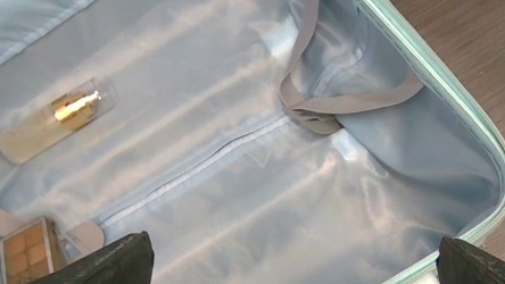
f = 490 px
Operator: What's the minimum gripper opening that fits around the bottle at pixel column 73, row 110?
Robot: 0.039 m
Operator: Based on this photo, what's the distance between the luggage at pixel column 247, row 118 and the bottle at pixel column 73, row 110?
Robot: 0.187 m
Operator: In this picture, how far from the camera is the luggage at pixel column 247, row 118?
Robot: 0.473 m
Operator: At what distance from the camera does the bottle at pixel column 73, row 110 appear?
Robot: 0.505 m
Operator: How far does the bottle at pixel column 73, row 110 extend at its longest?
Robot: 0.121 m
